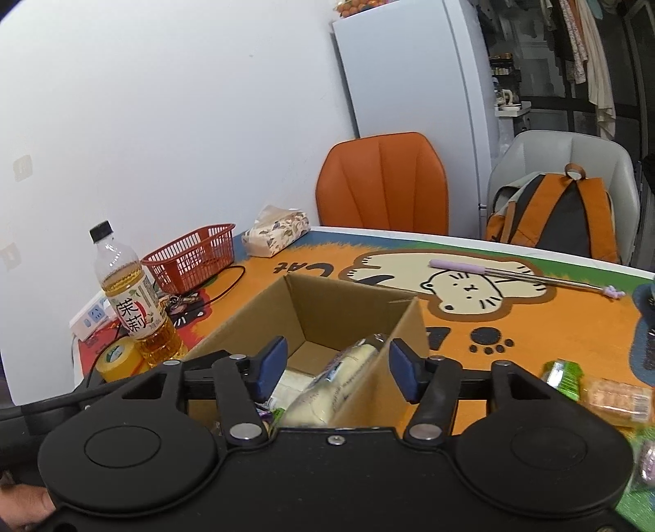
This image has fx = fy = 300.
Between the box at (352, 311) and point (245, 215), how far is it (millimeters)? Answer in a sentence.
The direct distance between point (245, 215) and the box at (352, 311) works out to 695 mm.

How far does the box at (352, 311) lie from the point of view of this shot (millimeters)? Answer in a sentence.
In this image, the depth of the box at (352, 311) is roughly 299 mm.

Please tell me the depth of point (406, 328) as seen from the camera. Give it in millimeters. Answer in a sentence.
Seen from the camera, point (406, 328) lies at a depth of 225 mm.

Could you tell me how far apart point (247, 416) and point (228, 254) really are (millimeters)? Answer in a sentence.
The segment joining point (247, 416) and point (228, 254) has a length of 636 mm.

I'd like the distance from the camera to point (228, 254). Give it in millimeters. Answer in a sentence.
In camera coordinates, point (228, 254) has a depth of 655 mm.

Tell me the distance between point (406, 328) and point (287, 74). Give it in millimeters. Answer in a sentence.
In the real scene, point (406, 328) and point (287, 74) are separated by 1013 mm, point to point.

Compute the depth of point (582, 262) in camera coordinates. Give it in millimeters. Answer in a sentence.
Point (582, 262) has a depth from the camera of 374 mm.

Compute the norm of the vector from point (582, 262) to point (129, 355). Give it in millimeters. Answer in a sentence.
The actual distance between point (582, 262) and point (129, 355) is close to 698 mm.

